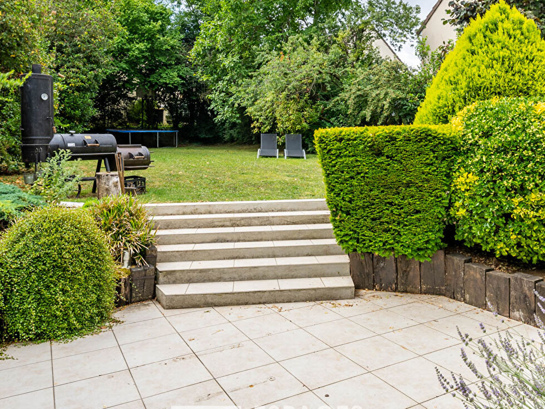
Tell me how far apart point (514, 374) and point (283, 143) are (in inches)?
519

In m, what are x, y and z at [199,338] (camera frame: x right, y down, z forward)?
(-0.59, 1.08, 3.51)

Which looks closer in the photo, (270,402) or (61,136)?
(270,402)

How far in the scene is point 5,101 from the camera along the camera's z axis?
728cm

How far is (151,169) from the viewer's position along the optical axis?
9.92 metres

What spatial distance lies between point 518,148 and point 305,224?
8.65 ft

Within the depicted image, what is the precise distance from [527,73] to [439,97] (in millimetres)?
942

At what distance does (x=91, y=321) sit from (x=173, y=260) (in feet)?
3.75

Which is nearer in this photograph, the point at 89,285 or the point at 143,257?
the point at 89,285

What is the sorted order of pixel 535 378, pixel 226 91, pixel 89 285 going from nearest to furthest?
pixel 535 378 → pixel 89 285 → pixel 226 91

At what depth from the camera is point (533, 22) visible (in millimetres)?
4706

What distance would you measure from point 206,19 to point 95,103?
749 centimetres

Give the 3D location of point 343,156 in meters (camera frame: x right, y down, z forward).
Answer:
(0.74, -0.50, 4.31)

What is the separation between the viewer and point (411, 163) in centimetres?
420

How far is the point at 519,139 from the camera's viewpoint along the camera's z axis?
3.60 m

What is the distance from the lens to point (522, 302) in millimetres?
3642

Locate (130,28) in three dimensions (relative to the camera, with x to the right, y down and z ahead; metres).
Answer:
(-7.24, -9.00, 21.15)

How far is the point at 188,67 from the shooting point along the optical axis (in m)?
22.4

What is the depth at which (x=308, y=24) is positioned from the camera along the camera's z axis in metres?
18.0

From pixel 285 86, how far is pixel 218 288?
10519 millimetres

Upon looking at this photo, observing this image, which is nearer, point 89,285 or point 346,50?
point 89,285

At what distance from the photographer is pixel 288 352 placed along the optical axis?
3.23m

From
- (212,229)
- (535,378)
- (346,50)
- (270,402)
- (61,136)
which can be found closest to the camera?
(535,378)
